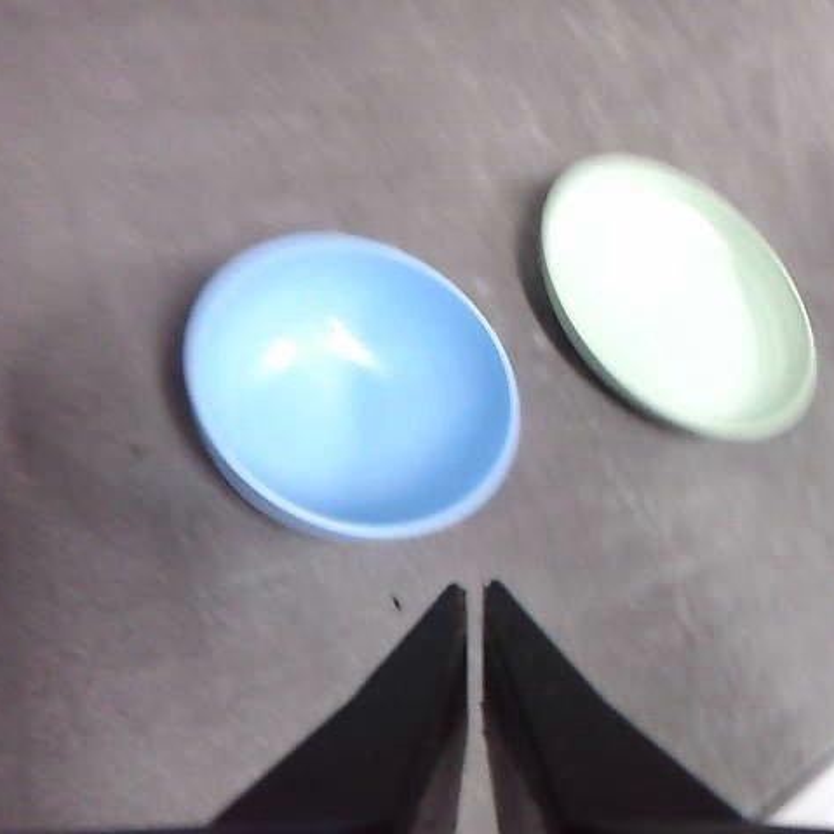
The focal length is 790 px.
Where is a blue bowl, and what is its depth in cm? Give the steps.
Pixel: (354, 387)
Opposite edges: (185, 385), (516, 385)
Span in pixels = 516 - 185 = 331 px
Physical span ≈ 14.2 cm
Distance = focal length * physical span / span in pixels = 790 * 14.2 / 331 = 33.9 cm
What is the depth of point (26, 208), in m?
0.345
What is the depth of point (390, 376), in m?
0.372
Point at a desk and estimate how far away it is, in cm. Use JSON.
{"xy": [65, 155], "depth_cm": 36.5}
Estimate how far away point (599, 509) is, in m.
0.409
